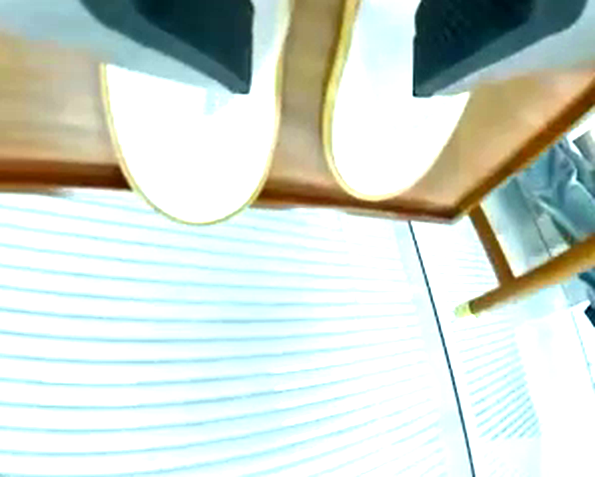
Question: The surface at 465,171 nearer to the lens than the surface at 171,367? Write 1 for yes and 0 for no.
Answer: 1

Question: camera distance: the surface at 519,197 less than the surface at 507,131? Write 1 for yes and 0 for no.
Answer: 0

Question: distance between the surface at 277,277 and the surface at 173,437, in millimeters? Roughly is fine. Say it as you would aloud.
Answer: two hundred forty-eight millimetres

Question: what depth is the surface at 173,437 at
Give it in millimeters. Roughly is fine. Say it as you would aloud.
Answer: two hundred eighty-eight millimetres

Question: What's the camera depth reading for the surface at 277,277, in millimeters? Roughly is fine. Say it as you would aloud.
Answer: four hundred forty-six millimetres

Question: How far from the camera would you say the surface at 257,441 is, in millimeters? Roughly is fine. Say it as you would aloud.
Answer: three hundred twenty-two millimetres

